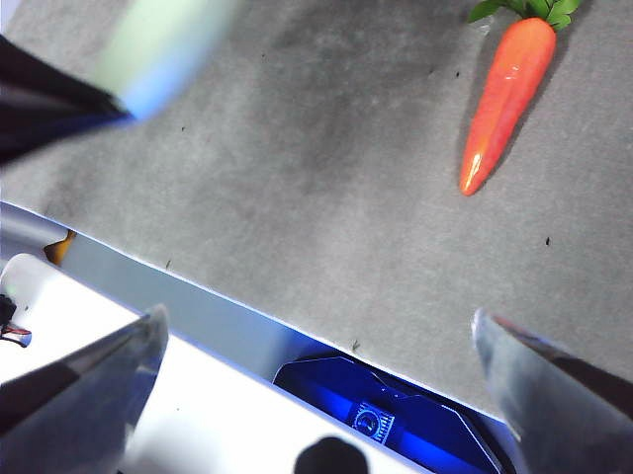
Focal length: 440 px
* **forward TCP travel left to the carrot @ (526, 48):** 240 mm
* **the carrot @ (526, 48) alignment move from the gripper axis:** Right: 149 mm / up: 81 mm
